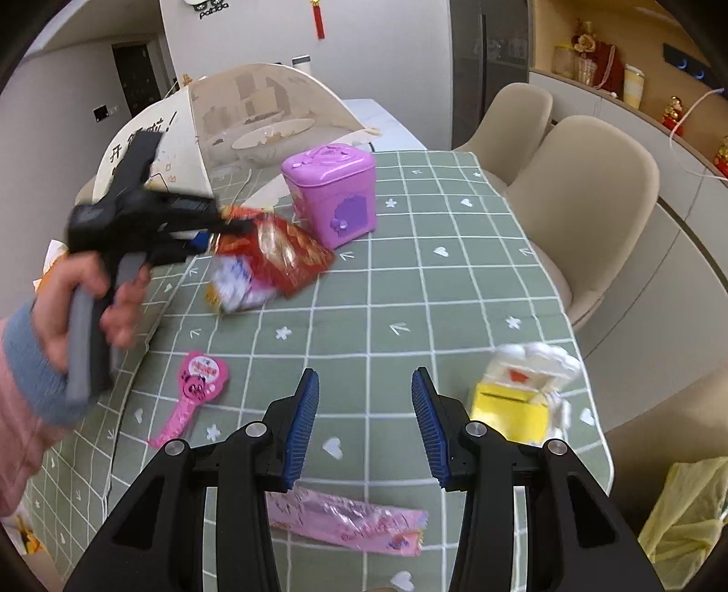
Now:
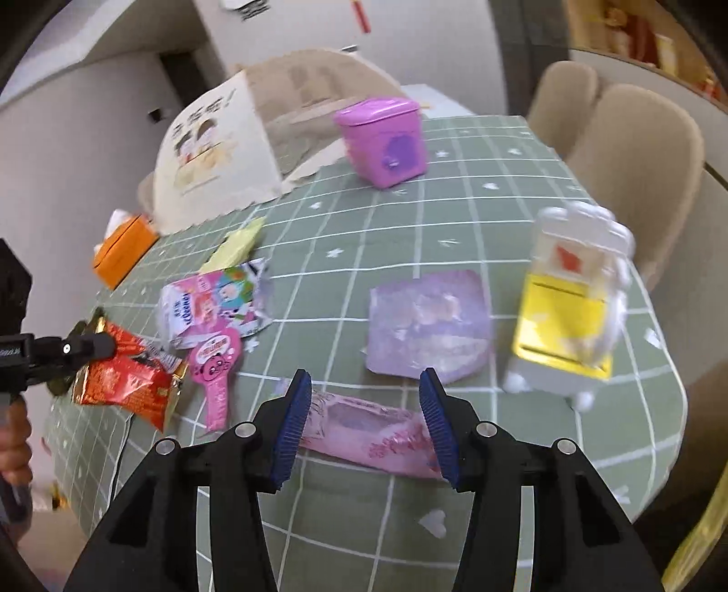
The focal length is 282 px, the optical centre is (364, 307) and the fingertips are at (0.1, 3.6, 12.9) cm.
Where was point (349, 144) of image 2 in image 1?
[296, 196]
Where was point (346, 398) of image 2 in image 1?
[319, 494]
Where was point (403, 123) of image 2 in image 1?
[356, 183]
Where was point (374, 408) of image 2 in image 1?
[343, 503]
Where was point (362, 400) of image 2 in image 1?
[332, 496]
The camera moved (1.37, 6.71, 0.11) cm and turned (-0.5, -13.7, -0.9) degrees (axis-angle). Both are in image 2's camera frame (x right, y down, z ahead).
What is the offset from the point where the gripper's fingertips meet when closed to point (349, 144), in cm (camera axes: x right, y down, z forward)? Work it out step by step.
Same point in image 1: (296, 196)
Lens distortion: too large to triangulate
Depth ≈ 27.3 cm
Right of the camera ≈ -1.6 cm
Down from the camera ≈ -17.9 cm
Offset = (right, down, depth) - fingertips = (-1.6, -17.9, 27.3) - (0.1, 3.6, 12.9) = (-1.7, -21.5, 14.4) cm
Would the fingertips close on that exact spot? no
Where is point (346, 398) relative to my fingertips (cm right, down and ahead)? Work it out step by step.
Same point in image 1: (319, 494)
Lens distortion: too large to triangulate
Depth ≈ 14.7 cm
Right of the camera ≈ -1.0 cm
Down from the camera ≈ 5.0 cm
Offset = (right, down, depth) - fingertips = (-1.0, 5.0, 14.7) - (0.1, 3.6, 12.9) = (-1.1, 1.4, 1.8) cm
Would the fingertips close on that exact spot? maybe
